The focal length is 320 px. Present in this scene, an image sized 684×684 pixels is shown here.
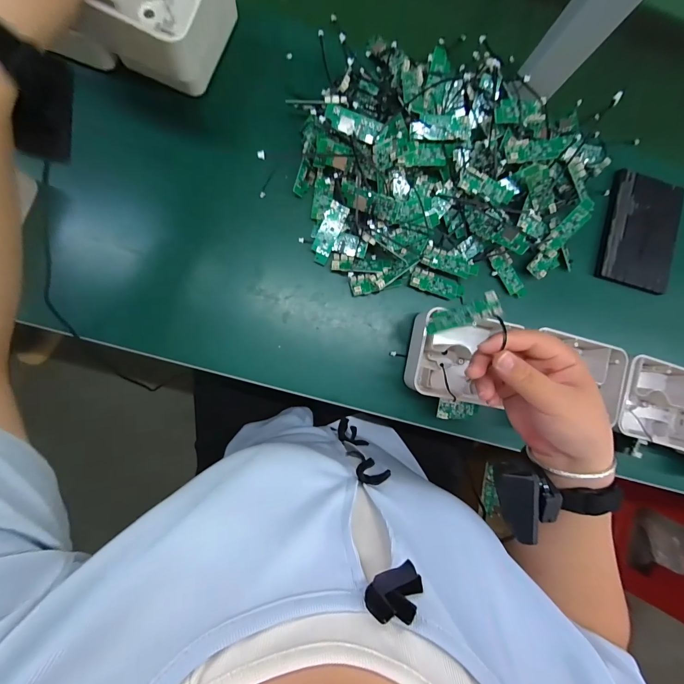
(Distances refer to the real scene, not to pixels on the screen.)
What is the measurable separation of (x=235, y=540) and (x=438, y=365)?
0.281 metres

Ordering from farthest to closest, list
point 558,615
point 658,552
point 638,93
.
point 658,552, point 638,93, point 558,615

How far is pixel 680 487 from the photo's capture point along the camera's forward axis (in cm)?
44.1

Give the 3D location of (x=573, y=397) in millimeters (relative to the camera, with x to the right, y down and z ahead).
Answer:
(178, 42, 245)

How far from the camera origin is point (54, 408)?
607 mm

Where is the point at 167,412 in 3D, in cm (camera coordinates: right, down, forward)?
(-42.9, 17.4, 78.5)

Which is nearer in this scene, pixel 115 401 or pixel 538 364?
pixel 538 364

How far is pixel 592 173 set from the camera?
16.45 inches

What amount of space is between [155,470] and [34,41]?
0.782m

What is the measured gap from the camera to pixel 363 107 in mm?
366

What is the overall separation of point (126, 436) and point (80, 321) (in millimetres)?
471

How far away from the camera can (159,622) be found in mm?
153

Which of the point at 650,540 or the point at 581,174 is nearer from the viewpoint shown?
the point at 581,174

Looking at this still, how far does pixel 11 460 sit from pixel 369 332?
1.044 feet

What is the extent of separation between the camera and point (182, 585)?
6.58 inches

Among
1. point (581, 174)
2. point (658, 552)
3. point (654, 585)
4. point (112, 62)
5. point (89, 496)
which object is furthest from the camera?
point (658, 552)

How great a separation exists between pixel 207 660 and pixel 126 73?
0.535 metres

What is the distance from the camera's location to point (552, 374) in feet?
0.842

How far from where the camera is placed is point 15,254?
24.6 centimetres

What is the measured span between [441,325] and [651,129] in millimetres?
1200

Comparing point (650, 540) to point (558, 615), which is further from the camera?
point (650, 540)

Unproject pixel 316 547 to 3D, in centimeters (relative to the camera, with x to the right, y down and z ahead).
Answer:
(-1.7, 13.6, 21.0)

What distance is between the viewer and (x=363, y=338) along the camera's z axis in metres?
0.388
